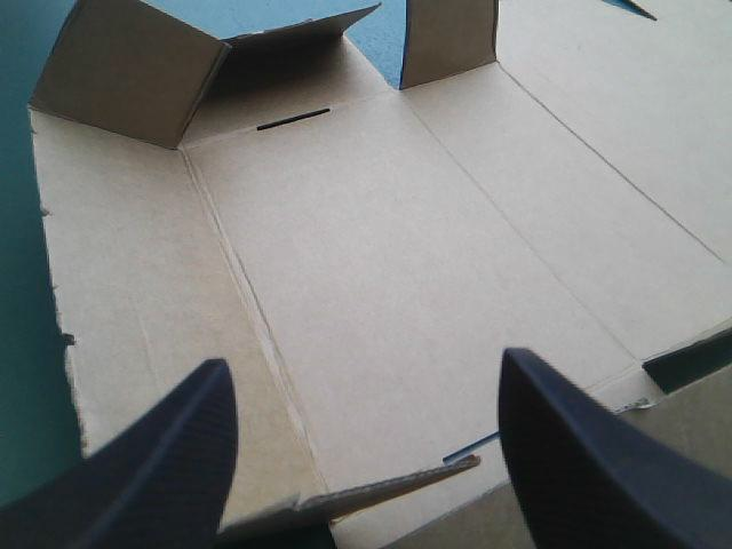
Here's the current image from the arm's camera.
Report the point-to-point distance between the surface at (x=440, y=508) and the surface at (x=192, y=256). [cm] Number only.
19.4
Which of these is closer to the viewer: the surface at (x=440, y=508) or the surface at (x=277, y=96)?
surface at (x=440, y=508)
The surface at (x=553, y=165) and the surface at (x=389, y=292): which of them is farther from the lens?
surface at (x=553, y=165)
From the camera, how far is the surface at (x=192, y=256) (cm)? Number only.
33.8
In terms of distance to the camera, which is greater: the surface at (x=428, y=358) or the surface at (x=709, y=156)?
surface at (x=709, y=156)
how far away is the surface at (x=553, y=165) from the surface at (x=428, y=358)
[cm] Number only.
18.9
